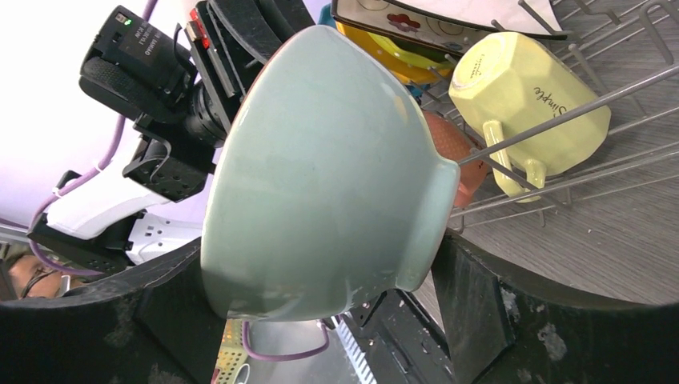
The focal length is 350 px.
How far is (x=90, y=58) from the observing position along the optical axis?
22.2 centimetres

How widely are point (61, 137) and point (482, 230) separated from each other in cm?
71.2

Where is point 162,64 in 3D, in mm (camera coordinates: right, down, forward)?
(-124, -89, 238)

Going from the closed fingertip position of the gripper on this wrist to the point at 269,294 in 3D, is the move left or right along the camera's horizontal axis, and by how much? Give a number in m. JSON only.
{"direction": "left", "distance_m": 0.018}

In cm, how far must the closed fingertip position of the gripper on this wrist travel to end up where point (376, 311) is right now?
38.2

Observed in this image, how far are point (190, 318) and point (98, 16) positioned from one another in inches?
26.51

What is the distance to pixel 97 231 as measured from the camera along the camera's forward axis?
411mm

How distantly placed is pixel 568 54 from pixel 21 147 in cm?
84.1

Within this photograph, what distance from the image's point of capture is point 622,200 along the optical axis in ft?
0.946

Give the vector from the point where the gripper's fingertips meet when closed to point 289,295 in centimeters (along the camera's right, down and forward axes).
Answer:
(-1.3, 1.4, -4.6)

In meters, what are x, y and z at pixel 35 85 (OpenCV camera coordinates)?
(-0.511, -0.180, 0.572)

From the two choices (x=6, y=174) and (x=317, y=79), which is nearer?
(x=317, y=79)

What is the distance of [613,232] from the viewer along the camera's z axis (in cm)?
28.6

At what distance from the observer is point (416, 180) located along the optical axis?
0.108m

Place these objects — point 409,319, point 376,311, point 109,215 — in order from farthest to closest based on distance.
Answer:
point 376,311
point 409,319
point 109,215

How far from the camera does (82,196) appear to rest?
37.1 centimetres

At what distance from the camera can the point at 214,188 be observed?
0.087 m

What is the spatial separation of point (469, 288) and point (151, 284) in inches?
3.42

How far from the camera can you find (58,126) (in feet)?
1.984

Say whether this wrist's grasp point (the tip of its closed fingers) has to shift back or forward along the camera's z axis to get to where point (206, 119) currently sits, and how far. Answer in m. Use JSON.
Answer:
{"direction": "forward", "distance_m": 0.101}

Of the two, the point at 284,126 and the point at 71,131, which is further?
the point at 71,131

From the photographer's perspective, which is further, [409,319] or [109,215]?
[409,319]

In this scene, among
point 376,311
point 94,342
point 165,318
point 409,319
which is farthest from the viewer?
point 376,311

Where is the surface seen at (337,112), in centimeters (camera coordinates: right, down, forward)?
(-0.1, -2.2, 9.6)

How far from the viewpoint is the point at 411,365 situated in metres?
0.411

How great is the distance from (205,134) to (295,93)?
20.2cm

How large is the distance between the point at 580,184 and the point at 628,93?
0.191 meters
